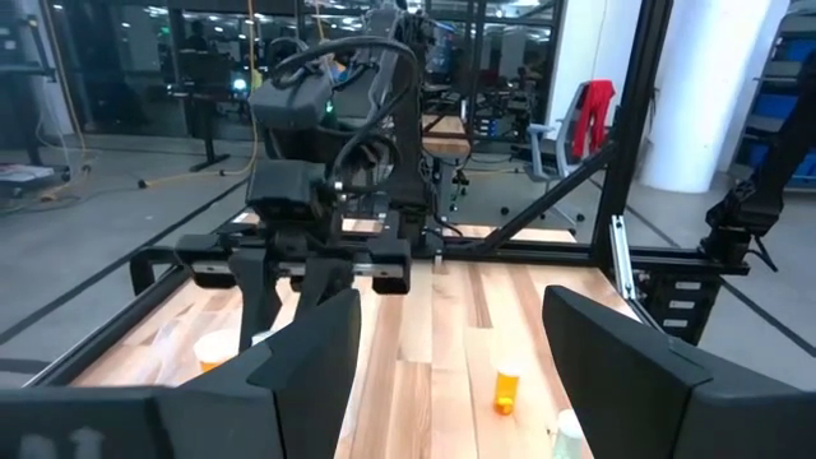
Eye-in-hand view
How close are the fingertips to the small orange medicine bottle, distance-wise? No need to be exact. Around 14 inches
